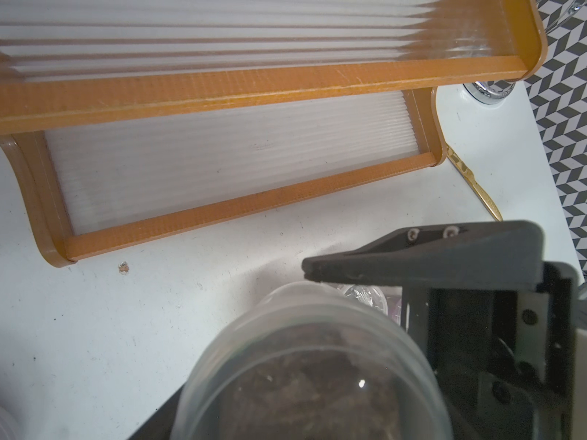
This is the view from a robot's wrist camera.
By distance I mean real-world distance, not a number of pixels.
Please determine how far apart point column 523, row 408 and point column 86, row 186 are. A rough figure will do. Roughly 0.36 m.
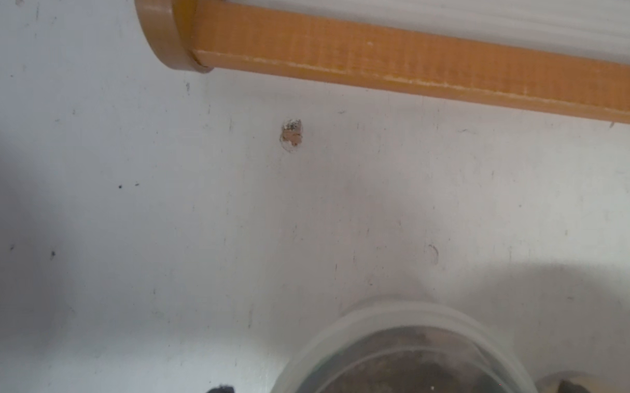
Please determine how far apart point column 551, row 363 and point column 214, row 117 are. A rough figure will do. Roughly 0.17 m.
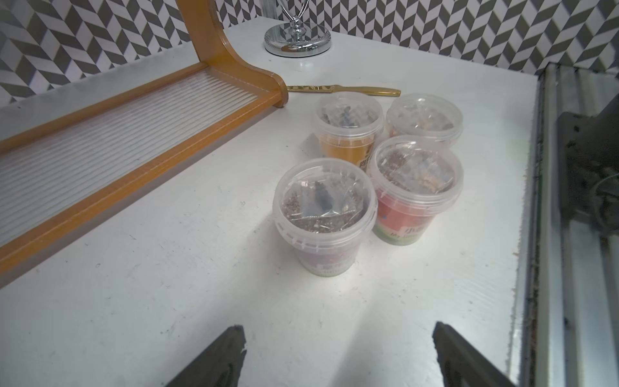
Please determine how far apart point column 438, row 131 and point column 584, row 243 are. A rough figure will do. Roughly 0.16 m.
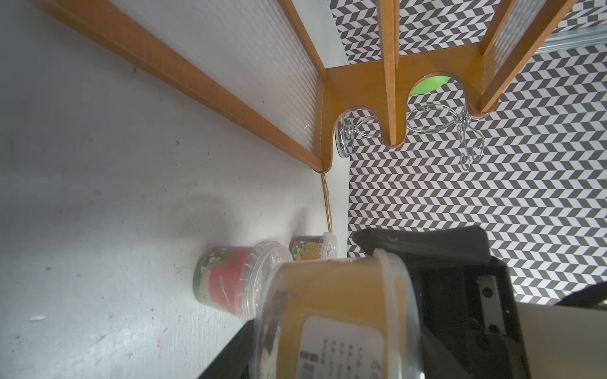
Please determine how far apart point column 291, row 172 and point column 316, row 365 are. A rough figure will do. Roughly 0.32 m.
